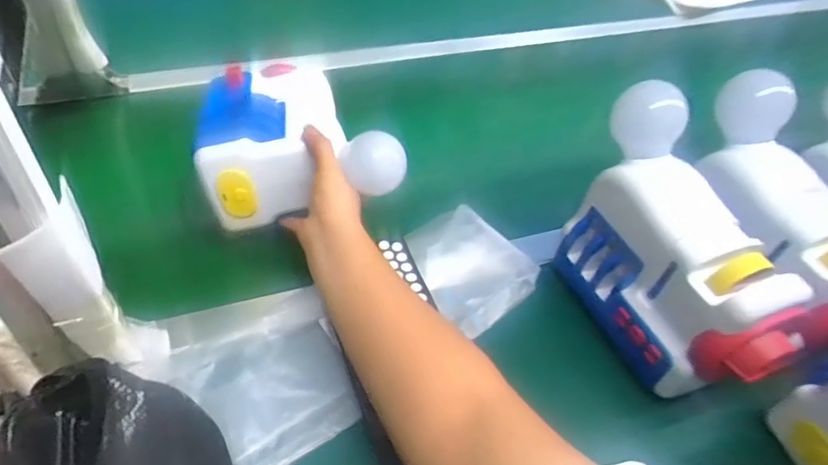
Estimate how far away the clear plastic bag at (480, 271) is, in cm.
54.8
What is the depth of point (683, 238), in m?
0.417
